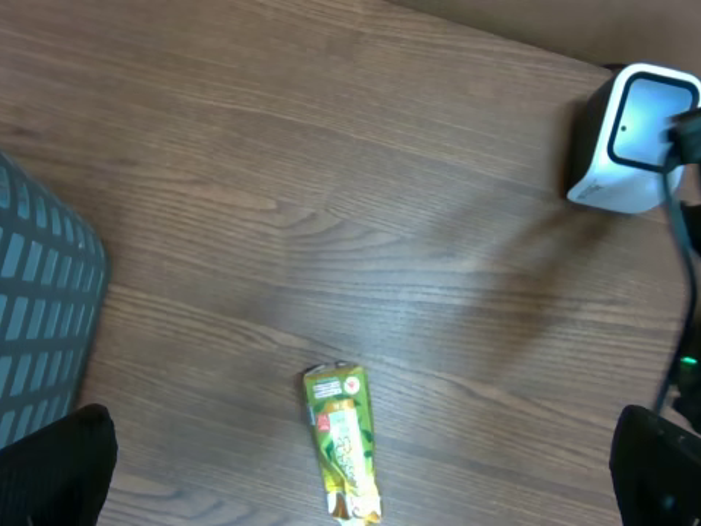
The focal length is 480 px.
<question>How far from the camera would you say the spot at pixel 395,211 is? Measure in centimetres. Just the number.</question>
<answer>48.6</answer>
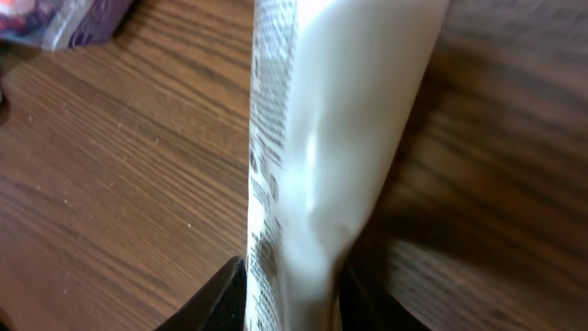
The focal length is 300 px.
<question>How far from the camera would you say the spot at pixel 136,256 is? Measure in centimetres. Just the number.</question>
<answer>18.0</answer>
